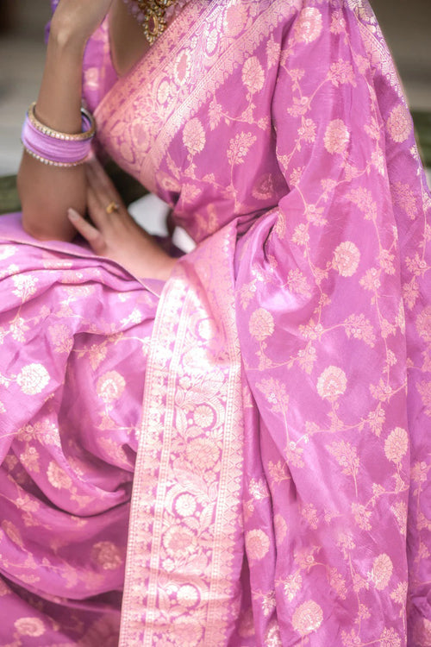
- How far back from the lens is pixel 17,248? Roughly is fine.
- It's roughly 107 cm from the lens.
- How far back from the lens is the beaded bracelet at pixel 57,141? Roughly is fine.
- It's roughly 110 cm from the lens.
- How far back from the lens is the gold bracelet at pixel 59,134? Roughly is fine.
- It's roughly 110 cm from the lens.
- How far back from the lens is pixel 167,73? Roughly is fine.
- It's roughly 109 cm from the lens.
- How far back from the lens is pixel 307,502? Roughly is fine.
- It's roughly 98 cm from the lens.
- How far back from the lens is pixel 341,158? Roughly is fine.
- It's roughly 99 cm from the lens.
